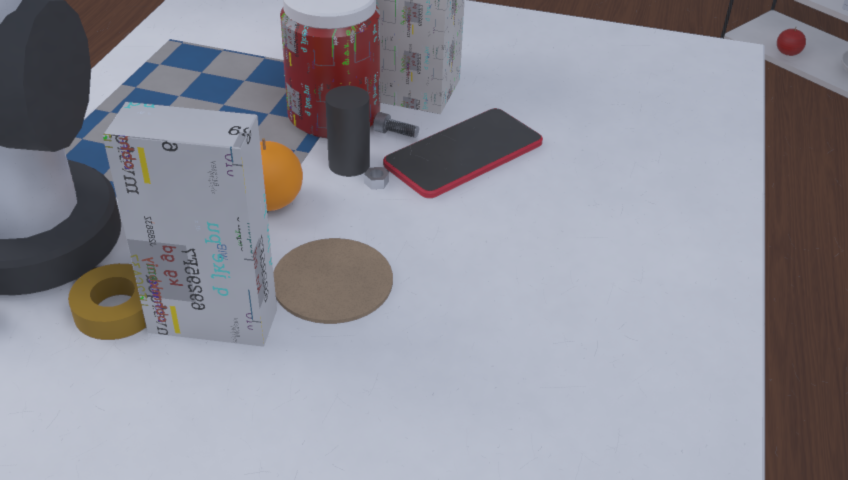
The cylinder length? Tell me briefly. Estimated 0.079 metres.
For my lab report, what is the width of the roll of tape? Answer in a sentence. It's about 0.048 metres across.
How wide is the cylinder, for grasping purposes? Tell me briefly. roughly 0.036 metres
